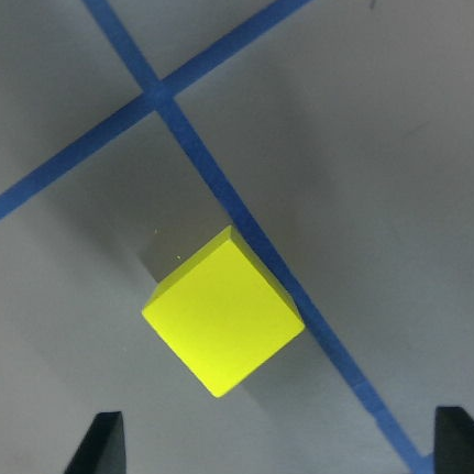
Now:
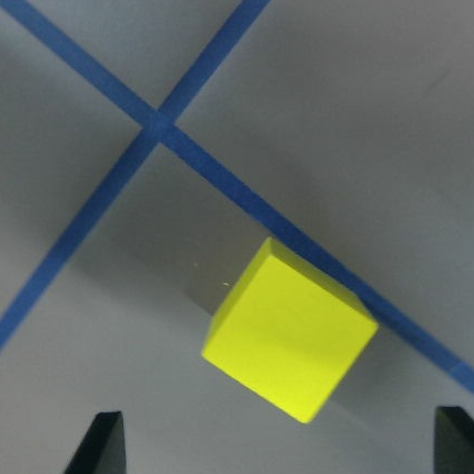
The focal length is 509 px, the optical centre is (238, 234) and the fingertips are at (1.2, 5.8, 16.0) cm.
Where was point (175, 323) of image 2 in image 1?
[121, 280]
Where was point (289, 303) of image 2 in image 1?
[233, 288]
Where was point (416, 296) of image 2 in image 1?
[343, 312]
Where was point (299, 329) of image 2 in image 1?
[235, 312]
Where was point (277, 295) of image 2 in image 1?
[224, 278]
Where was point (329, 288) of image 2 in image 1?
[271, 284]
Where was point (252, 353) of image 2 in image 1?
[187, 323]
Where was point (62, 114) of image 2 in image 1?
[70, 57]
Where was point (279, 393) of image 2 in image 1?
[201, 364]
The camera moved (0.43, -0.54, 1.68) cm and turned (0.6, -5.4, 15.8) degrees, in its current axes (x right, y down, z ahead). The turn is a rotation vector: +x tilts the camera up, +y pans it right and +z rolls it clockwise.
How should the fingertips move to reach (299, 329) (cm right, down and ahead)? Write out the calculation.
Same point in image 1: (235, 312)
Lens distortion: small
Without the rotation = (235, 312) rotated by (-0.6, 5.4, -15.8) degrees = (305, 309)
Disparity in y = 309 - 329 = -20 px
Pixels from centre = 309 - 234 = 75 px
Depth = (focal length · move down - pixels from centre · move ahead) / disparity = (509 · (-0.54) - 75 · 1.68) / (-20) = (-274.86 - 126) / (-20) = -400.86 / (-20) = 20.0 cm
Right of the camera = (x - centre x) · depth / focal length = (299 - 238) · 20.0 / 509 = 2.4 cm
Down from the camera = (y - centre y) · depth / focal length = (329 - 234) · 20.0 / 509 = 3.7 cm
From the fingertips = (right, down, depth) - fingertips = (2.4, 3.7, 20.0) - (1.2, 5.8, 16.0) = (1.2, -2.1, 4.0) cm
Between the fingers? no
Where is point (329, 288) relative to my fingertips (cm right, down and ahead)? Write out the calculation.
Same point in image 1: (271, 284)
Lens distortion: small
Without the rotation = (271, 284) rotated by (-0.6, 5.4, -15.8) degrees = (332, 272)
Disparity in y = 272 - 288 = -16 px
Pixels from centre = 272 - 234 = 38 px
Depth = (focal length · move down - pixels from centre · move ahead) / disparity = (509 · (-0.54) - 38 · 1.68) / (-16) = (-274.86 - 63.84) / (-16) = -338.7 / (-16) = 21.2 cm
Right of the camera = (x - centre x) · depth / focal length = (329 - 238) · 21.2 / 509 = 3.8 cm
Down from the camera = (y - centre y) · depth / focal length = (288 - 234) · 21.2 / 509 = 2.2 cm
From the fingertips = (right, down, depth) - fingertips = (3.8, 2.2, 21.2) - (1.2, 5.8, 16.0) = (2.6, -3.6, 5.2) cm
Between the fingers? no
